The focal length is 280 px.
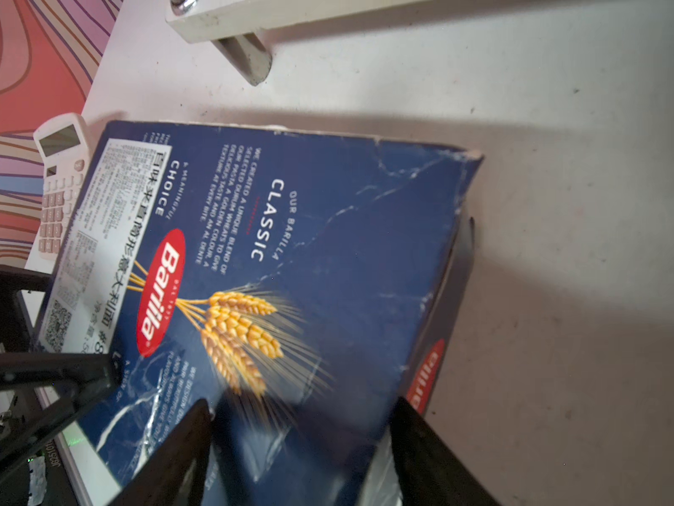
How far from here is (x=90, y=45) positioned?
0.35 meters

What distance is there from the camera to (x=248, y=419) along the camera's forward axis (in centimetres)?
8.9

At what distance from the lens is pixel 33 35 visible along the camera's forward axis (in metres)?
0.31

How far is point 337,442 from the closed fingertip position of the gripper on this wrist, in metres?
0.02

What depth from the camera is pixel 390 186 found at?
0.286ft

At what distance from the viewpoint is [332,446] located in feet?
0.26

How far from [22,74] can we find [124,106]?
6.67 inches

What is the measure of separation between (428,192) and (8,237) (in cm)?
56.8

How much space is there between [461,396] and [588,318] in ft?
0.17

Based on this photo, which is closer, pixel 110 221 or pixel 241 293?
pixel 241 293

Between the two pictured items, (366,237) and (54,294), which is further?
(54,294)

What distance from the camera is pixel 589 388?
0.374ft

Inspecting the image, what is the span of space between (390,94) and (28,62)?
1.551ft

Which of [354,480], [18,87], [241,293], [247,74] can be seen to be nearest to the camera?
[354,480]

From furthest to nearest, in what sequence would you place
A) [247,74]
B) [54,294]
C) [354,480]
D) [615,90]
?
[247,74]
[54,294]
[615,90]
[354,480]

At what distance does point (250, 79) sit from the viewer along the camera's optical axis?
20.4 cm

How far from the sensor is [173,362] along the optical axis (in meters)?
0.11

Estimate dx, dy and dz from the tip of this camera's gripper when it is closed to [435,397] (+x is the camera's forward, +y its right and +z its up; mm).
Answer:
(36, 54, -8)

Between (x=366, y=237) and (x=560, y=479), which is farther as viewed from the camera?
(x=560, y=479)

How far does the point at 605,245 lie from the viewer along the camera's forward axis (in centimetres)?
12.0

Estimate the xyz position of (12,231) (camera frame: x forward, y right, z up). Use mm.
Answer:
(348, -473, 29)

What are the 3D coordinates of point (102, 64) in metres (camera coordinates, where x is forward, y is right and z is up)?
(0.342, -0.319, 0.239)

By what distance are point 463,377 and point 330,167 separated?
0.326 ft

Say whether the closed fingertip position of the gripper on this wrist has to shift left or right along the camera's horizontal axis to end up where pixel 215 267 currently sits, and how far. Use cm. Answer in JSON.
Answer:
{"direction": "left", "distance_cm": 3.6}

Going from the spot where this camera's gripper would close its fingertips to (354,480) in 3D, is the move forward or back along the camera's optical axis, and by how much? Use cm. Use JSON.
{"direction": "back", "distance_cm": 1.9}

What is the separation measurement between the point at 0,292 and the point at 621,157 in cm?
33.2

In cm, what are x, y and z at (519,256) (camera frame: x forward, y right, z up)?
(12.9, 7.4, -0.1)
